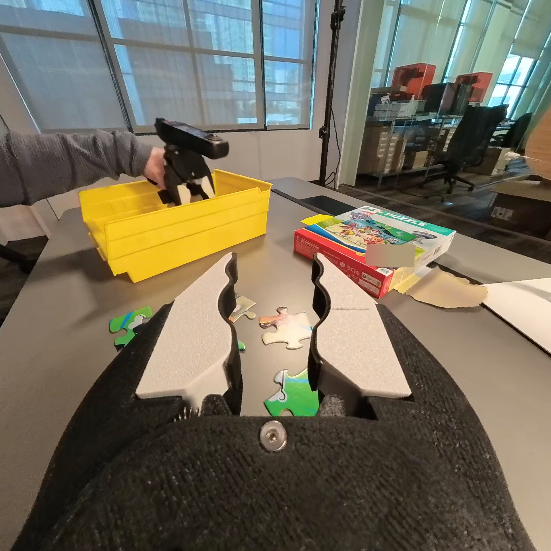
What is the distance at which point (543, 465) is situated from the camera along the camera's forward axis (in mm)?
166

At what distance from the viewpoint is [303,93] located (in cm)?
306.3

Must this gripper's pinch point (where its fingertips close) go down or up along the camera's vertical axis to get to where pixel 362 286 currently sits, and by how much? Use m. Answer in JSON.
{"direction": "down", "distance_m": 0.029}

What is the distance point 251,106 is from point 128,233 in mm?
3229

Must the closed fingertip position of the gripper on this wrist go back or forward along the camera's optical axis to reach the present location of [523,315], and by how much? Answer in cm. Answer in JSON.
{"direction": "forward", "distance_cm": 13.0}

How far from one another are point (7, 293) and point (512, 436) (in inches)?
88.14

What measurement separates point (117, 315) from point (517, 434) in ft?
1.371

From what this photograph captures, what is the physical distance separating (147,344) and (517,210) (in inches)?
124.64

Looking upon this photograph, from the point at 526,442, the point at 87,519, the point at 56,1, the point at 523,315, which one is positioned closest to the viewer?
the point at 87,519

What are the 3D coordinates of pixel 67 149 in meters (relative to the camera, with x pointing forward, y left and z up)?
(0.355, 0.319, 0.194)

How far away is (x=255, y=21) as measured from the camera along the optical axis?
2475 mm

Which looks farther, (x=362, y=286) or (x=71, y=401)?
(x=362, y=286)

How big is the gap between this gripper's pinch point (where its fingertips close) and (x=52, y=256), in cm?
49.3

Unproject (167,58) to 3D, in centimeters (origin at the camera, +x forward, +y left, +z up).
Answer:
(226.0, 105.4, 212.0)

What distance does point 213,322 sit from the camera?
0.278 ft

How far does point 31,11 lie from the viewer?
175.5 cm

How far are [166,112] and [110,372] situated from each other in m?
3.152

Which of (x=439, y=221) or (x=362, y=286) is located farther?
(x=439, y=221)

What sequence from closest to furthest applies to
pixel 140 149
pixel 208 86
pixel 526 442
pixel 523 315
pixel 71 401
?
pixel 526 442
pixel 71 401
pixel 523 315
pixel 140 149
pixel 208 86

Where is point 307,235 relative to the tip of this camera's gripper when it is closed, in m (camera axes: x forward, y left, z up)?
(0.243, -0.055, 0.056)

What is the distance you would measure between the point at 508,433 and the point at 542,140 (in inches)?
12.36

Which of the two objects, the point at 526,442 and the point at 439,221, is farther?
the point at 439,221

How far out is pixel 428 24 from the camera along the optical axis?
3434mm

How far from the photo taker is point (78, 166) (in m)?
0.367

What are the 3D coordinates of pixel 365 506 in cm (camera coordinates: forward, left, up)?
(4.1, -1.6, -4.1)

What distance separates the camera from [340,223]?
0.435 meters

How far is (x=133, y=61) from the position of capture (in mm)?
2152
